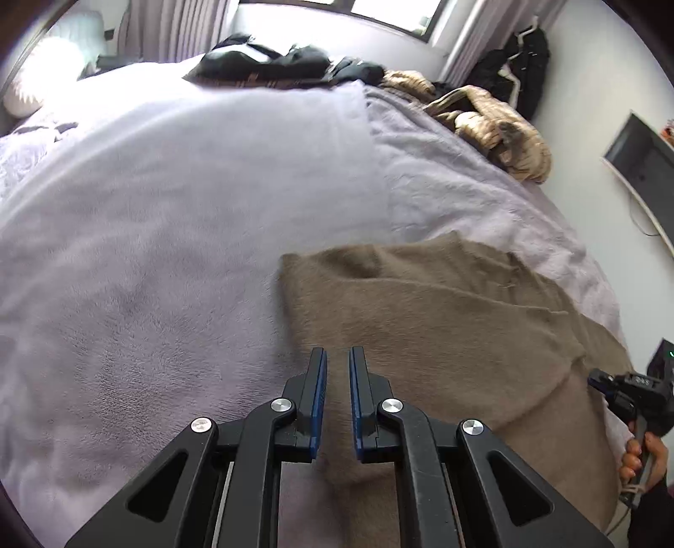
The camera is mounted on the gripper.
[request] Between the fuzzy tan-brown garment at pixel (x=442, y=321) and the striped beige garment at pixel (x=493, y=122), how much farther out is the latter?
[reply] around 30.1 cm
[request] Given the lilac bed blanket at pixel (x=169, y=211) and point (x=323, y=65), return the one closer to the camera.
[reply] the lilac bed blanket at pixel (x=169, y=211)
[request] Give the depth of point (x=526, y=251) relative to the camera.
[reply] around 33.7 cm
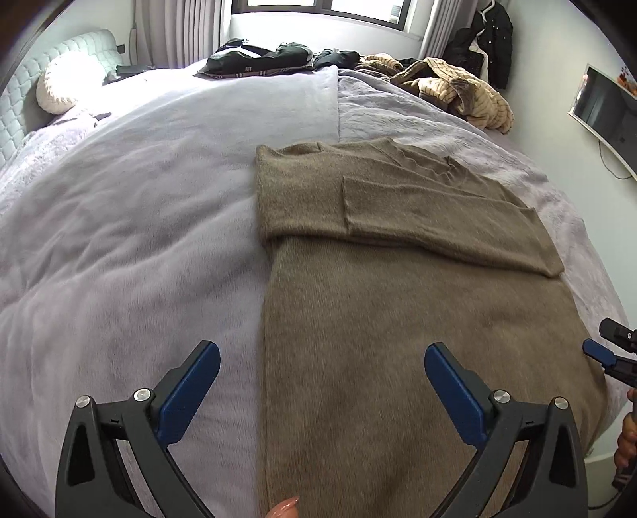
[request] Given the brown knit sweater at pixel (x=398, y=303) and point (x=353, y=109), return the one closer to the camera.
[reply] the brown knit sweater at pixel (x=398, y=303)
[request] Give the depth of the lilac bed cover at pixel (x=120, y=247) relative to the camera.
[reply] around 16.6 cm
